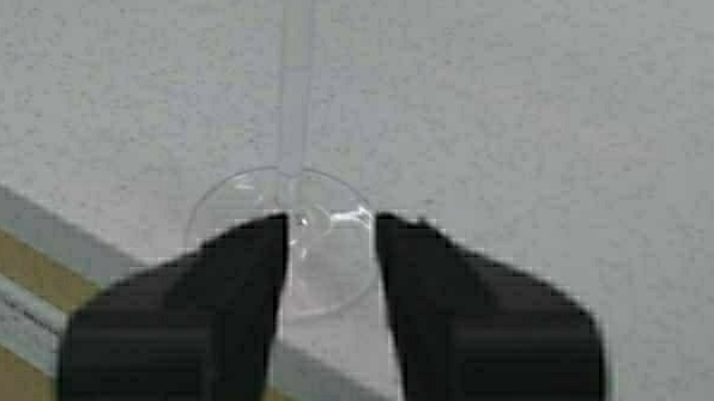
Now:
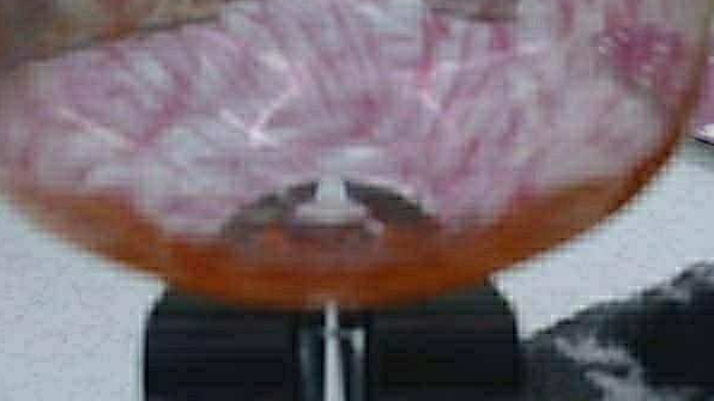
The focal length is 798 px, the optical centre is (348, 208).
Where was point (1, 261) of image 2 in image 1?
out of view
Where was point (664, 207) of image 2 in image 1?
out of view
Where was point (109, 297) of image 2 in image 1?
out of view
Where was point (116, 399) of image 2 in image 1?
[186, 15]
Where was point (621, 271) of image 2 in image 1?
out of view
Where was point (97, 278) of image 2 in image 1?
out of view
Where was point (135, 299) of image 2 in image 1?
out of view
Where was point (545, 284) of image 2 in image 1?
out of view
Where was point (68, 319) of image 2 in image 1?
out of view
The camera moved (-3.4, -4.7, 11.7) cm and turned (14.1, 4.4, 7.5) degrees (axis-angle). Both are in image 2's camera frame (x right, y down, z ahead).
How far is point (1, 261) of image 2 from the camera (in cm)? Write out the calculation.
Same point in image 1: out of view, so can't triangulate
Depth by eye ≈ 32.1 cm
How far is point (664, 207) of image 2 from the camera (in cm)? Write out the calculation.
Same point in image 1: out of view, so can't triangulate
Depth by eye ≈ 36.1 cm
